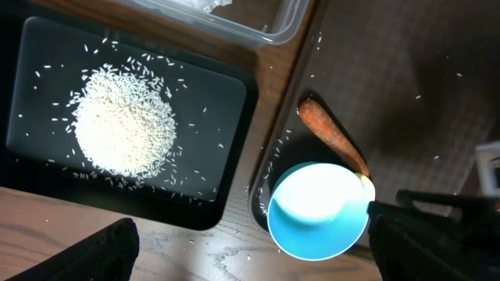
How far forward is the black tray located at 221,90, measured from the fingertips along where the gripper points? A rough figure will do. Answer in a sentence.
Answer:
Measured along the approach axis, the fingertips are short of the black tray located at 221,90 by 9 inches.
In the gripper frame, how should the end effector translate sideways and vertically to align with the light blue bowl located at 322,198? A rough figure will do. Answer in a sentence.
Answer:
The in-plane displacement from the gripper axis to the light blue bowl located at 322,198 amounts to 4 inches right and 5 inches down.
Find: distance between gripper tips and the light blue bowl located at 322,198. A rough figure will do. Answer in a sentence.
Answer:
Distance from the claw tips to the light blue bowl located at 322,198 is estimated at 10 inches.
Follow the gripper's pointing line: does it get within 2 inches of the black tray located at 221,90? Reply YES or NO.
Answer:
YES.
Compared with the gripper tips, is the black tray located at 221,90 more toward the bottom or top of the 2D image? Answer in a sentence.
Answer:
The black tray located at 221,90 is nearer the top of the 2D image than the gripper tips.
